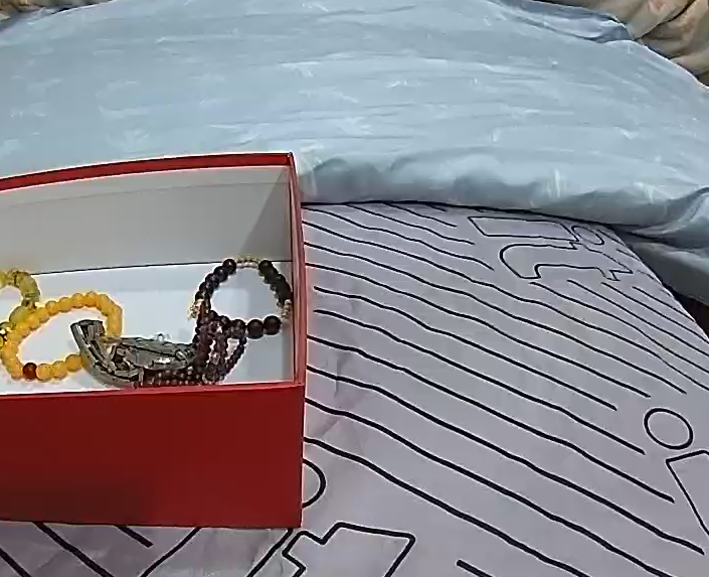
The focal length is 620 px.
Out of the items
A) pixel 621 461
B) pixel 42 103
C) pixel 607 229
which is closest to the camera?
pixel 621 461

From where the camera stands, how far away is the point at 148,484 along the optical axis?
0.606 feet

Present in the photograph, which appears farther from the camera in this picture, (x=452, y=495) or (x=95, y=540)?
(x=452, y=495)

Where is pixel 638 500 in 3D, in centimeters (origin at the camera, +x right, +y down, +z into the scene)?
(11.8, 7.6, 22.4)

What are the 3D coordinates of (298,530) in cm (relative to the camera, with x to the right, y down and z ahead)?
(-1.8, 8.3, 20.3)

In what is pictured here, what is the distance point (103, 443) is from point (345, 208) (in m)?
0.265

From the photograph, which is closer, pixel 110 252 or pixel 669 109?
pixel 110 252

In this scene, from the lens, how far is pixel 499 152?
436 mm

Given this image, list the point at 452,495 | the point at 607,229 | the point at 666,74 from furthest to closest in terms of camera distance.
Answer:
1. the point at 666,74
2. the point at 607,229
3. the point at 452,495

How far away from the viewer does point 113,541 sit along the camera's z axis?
191 mm

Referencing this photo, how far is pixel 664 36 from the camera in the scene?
3.458 ft

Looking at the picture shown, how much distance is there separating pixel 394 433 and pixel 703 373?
0.618 ft

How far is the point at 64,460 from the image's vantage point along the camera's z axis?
0.175 m

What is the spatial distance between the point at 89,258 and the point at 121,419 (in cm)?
19.5

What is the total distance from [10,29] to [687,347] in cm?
106.2

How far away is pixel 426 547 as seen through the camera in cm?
20.1

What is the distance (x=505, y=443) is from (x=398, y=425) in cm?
4.5

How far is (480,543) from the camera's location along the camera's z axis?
0.671 ft

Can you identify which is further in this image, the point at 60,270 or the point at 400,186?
the point at 400,186

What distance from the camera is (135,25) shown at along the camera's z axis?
2.801 ft

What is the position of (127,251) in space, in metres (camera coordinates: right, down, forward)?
(-0.126, -0.024, 0.337)

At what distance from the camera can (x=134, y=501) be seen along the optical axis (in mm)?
190

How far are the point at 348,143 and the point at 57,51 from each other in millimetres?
545
